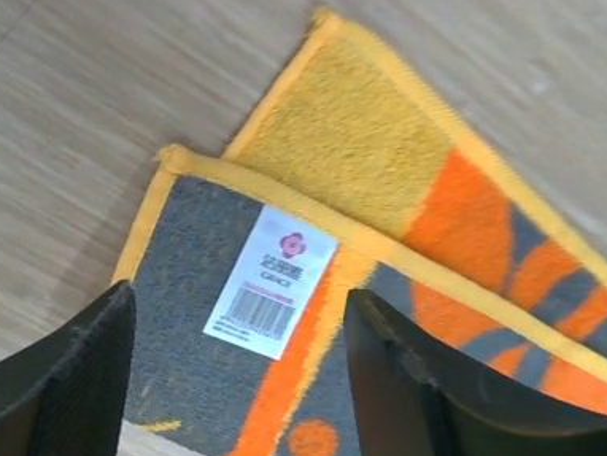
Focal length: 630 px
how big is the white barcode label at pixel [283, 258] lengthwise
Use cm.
4.8
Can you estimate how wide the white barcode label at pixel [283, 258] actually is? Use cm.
2.9
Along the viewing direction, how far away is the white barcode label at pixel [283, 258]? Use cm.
21.5
